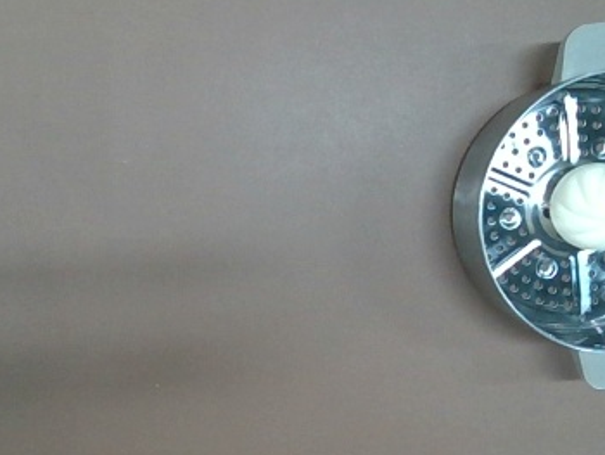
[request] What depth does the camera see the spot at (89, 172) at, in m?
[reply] Roughly 0.610 meters
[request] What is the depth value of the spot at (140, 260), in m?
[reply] Roughly 0.620 meters
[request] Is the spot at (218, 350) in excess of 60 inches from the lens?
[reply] No
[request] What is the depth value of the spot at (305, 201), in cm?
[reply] Roughly 62.5 centimeters
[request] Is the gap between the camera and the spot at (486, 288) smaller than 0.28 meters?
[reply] No
